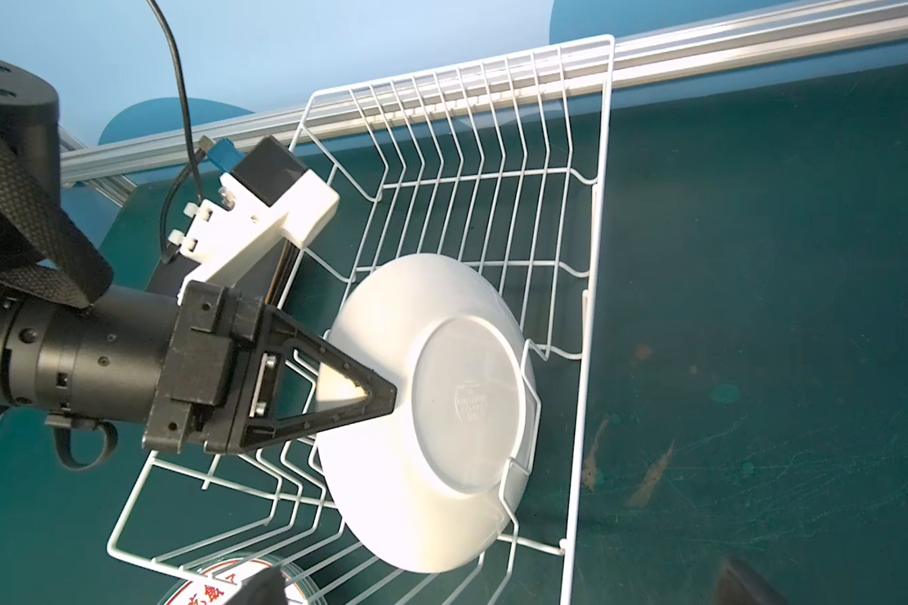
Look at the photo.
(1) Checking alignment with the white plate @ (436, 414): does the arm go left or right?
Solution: left
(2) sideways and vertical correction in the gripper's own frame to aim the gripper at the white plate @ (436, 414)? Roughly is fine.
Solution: 3 cm to the left, then 8 cm down
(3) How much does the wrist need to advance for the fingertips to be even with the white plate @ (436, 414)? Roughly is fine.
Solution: 17 cm
